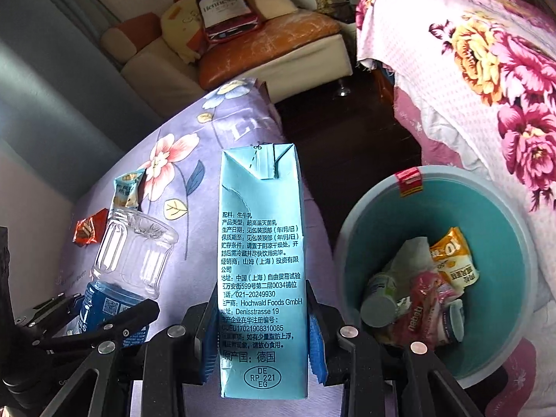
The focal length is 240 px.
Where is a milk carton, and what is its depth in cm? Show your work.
Location: (261, 265)
Edge pixels: (217, 273), (304, 270)
Size in pixels = √((304 - 217)² + (273 - 270)²) = 87 px
Actual size ≈ 3.7 cm
Distance = focal length · actual size / size in pixels = 240 · 3.7 / 87 = 10.2 cm
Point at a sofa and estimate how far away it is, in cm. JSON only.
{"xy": [267, 33], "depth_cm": 77.3}
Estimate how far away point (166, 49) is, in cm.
83.3
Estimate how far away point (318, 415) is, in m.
0.122
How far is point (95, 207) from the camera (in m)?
0.457
